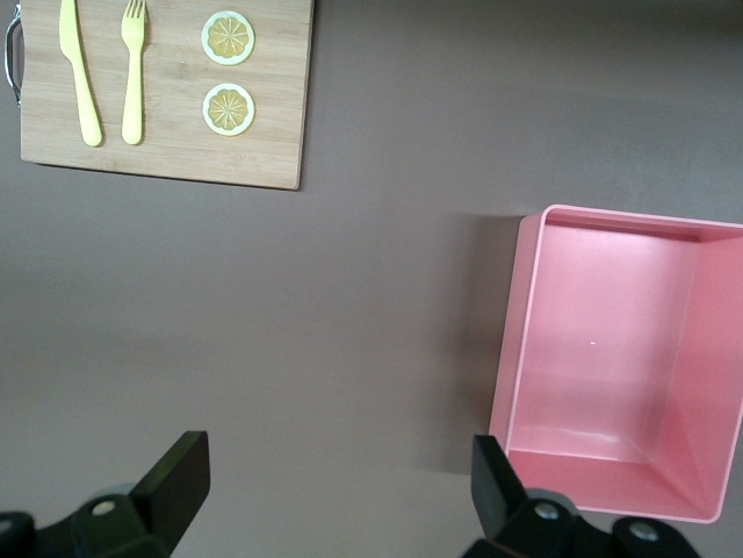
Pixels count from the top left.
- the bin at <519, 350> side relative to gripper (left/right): right
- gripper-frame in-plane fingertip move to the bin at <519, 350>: right: 0.17 meters, then down: 0.05 meters
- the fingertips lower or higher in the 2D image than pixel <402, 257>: lower
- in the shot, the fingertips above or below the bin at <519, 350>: below
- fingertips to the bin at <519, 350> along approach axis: 0.30 meters
